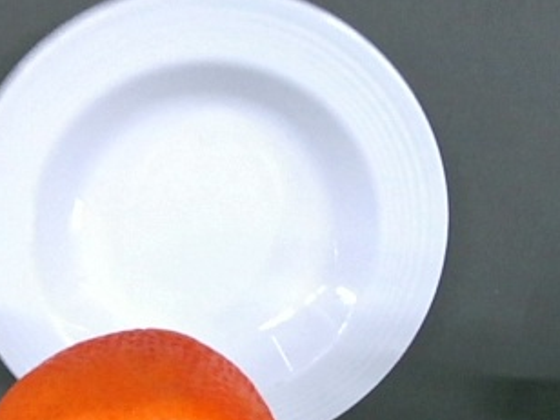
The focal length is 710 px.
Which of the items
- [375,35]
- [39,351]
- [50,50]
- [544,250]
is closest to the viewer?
[50,50]

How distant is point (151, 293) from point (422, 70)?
166 millimetres

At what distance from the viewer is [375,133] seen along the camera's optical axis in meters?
0.32

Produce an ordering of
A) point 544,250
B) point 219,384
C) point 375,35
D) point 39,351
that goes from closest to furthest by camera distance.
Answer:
1. point 219,384
2. point 39,351
3. point 375,35
4. point 544,250

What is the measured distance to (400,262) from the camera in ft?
1.10

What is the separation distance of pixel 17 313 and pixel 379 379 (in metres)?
0.18

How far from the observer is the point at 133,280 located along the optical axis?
33.6cm

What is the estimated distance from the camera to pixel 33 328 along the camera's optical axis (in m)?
0.31

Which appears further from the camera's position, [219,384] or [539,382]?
[539,382]

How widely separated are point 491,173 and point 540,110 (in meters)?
0.04

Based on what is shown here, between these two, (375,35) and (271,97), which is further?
(375,35)

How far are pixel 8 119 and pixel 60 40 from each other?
0.129ft

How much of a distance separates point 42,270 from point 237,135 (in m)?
0.11

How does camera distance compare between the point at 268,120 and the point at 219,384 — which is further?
the point at 268,120

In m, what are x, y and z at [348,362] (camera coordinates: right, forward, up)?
(0.033, 0.345, -0.075)

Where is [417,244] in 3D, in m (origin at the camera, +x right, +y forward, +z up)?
(0.062, 0.335, -0.017)

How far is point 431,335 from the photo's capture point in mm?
382

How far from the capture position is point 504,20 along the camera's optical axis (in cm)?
35.2

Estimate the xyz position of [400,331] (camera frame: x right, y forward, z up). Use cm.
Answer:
(5.7, 34.3, -5.9)

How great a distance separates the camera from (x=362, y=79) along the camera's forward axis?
31.5cm

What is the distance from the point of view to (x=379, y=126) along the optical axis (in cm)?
32.2

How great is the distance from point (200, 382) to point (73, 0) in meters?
0.23

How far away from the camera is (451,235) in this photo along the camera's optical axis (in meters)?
0.37
